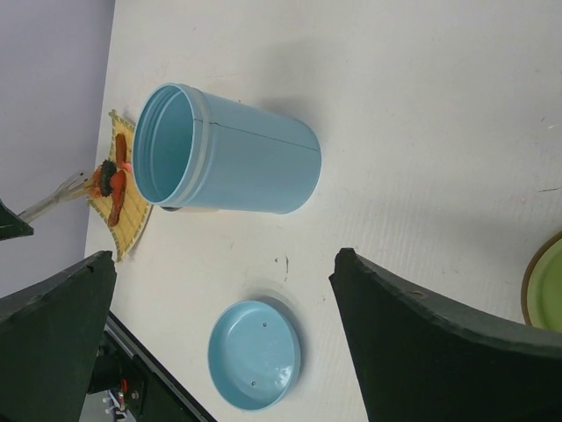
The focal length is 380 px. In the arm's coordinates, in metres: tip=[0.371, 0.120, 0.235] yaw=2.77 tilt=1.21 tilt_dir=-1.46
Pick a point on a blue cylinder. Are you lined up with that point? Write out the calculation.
Blue cylinder: pixel (226, 156)
Spot straight below the gripper: (446, 256)
Offset right in the picture ≈ -0.116 m
Offset up in the picture ≈ 0.080 m
Picture right, in the arm's axes = (cos(yaw), sin(yaw)) = (cos(2.77), sin(2.77)) = (-0.932, 0.363)
Picture up, in the arm's axes = (-sin(yaw), cos(yaw)) = (-0.363, -0.932)
Move = offset right × picture right + offset up × picture up = -0.116 × (-0.932, 0.363) + 0.080 × (-0.363, -0.932) = (0.079, -0.117) m
Target = tip + move = (0.371, 0.120) + (0.079, -0.117) = (0.450, 0.003) m
Distance to move = √(0.079² + (-0.117)²) = 0.141 m
Lined up (within 0.02 m)? 0.141 ≥ 0.02, so no
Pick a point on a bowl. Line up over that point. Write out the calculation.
Bowl: pixel (252, 347)
Spot straight below the gripper: (446, 256)
Offset right in the picture ≈ -0.206 m
Offset up in the picture ≈ -0.104 m
Picture right, in the arm's axes = (cos(yaw), sin(yaw)) = (cos(2.77), sin(2.77)) = (-0.932, 0.363)
Picture up, in the arm's axes = (-sin(yaw), cos(yaw)) = (-0.363, -0.932)
Move = offset right × picture right + offset up × picture up = -0.206 × (-0.932, 0.363) + (-0.104) × (-0.363, -0.932) = (0.230, 0.022) m
Target = tip + move = (0.371, 0.120) + (0.230, 0.022) = (0.601, 0.142) m
Distance to move = √(0.230² + 0.022²) = 0.231 m
Already lined up (within 0.02 m)? 0.231 ≥ 0.02, so no
